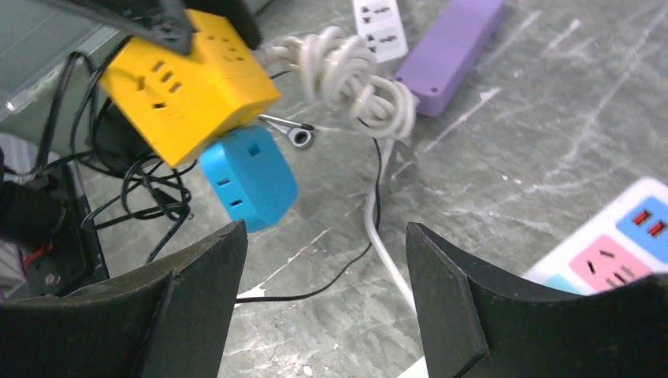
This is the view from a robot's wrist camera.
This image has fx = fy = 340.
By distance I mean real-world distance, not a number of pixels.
straight-line distance the spot at pixel (x=293, y=255) to the spot at pixel (x=208, y=245):
207 millimetres.
straight-line distance the spot at pixel (x=450, y=248) to the spot at pixel (x=194, y=131):
134 millimetres.
straight-line distance the spot at pixel (x=448, y=305) to the spot at pixel (x=361, y=66):
172 millimetres.
the spot at pixel (x=293, y=255) range from camera:
314 millimetres.
